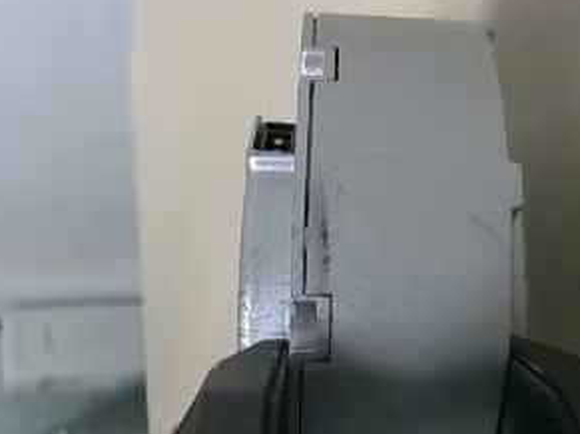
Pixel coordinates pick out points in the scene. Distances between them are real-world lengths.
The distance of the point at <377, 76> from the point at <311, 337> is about 37 mm.
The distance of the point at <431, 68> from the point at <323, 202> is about 26 mm.
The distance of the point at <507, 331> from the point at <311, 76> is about 40 mm.
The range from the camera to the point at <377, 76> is 103 mm.
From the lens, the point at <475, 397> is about 86 mm away.
